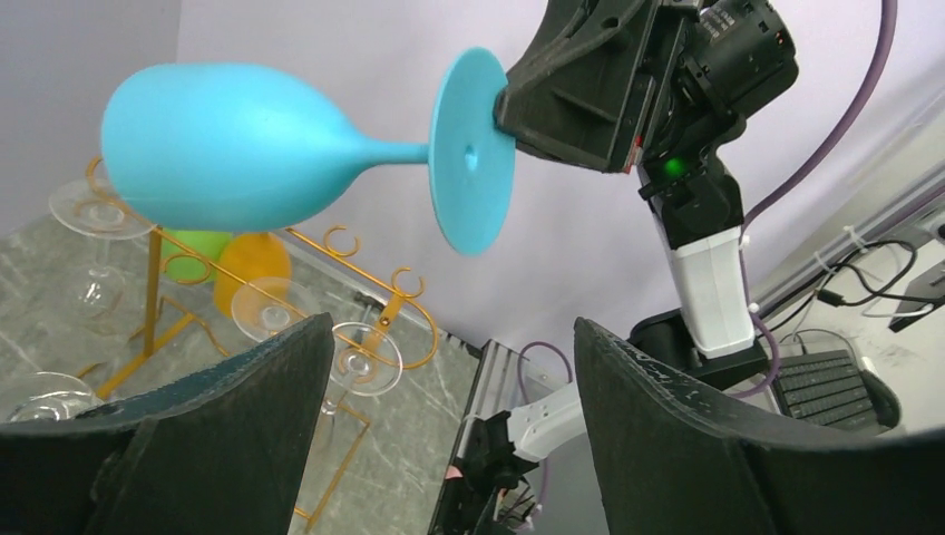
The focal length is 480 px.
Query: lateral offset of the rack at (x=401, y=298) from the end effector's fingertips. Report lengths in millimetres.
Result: Left 63 millimetres
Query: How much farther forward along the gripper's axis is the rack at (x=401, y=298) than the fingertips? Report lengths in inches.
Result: 7.6 inches
